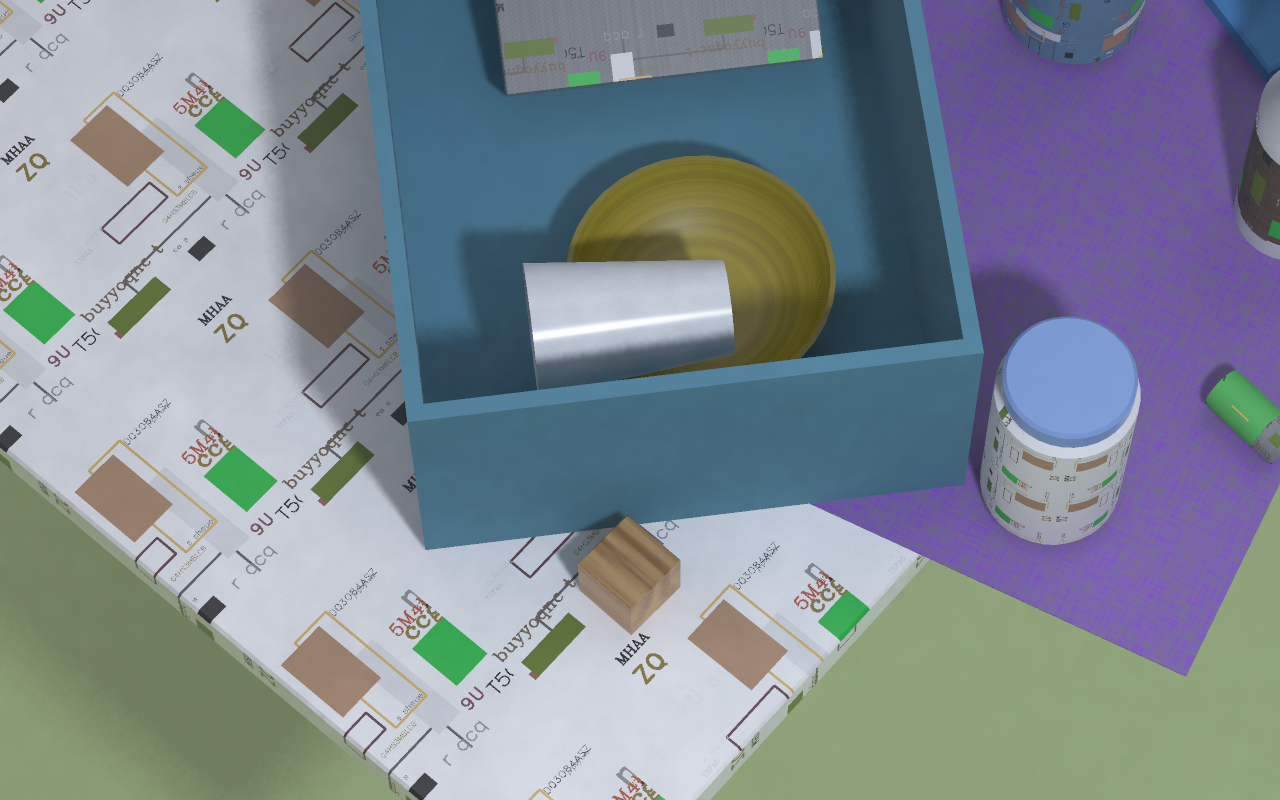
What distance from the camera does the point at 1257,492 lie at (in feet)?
7.740

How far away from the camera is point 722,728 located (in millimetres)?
2305

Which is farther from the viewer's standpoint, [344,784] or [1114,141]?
[344,784]

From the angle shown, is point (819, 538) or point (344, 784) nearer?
point (819, 538)

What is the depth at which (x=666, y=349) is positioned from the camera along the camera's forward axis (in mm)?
2299

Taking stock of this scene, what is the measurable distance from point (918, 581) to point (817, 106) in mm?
856

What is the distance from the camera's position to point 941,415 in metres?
2.273

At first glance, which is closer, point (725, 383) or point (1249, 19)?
point (725, 383)

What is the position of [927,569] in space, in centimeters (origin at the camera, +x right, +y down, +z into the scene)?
(21.9, 12.9, 325.5)

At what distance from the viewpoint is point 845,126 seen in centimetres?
245.4

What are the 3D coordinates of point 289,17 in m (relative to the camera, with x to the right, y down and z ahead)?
(-0.205, -0.223, 2.492)

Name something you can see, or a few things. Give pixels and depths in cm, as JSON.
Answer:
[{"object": "cup", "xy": [625, 318], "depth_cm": 228.9}]

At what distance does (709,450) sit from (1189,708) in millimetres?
1024

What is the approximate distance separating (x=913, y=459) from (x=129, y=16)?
0.543 meters

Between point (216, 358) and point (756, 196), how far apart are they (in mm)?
317

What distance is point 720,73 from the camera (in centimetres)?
247.0

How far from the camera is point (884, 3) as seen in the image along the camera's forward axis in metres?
2.387

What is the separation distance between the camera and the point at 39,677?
3225 mm
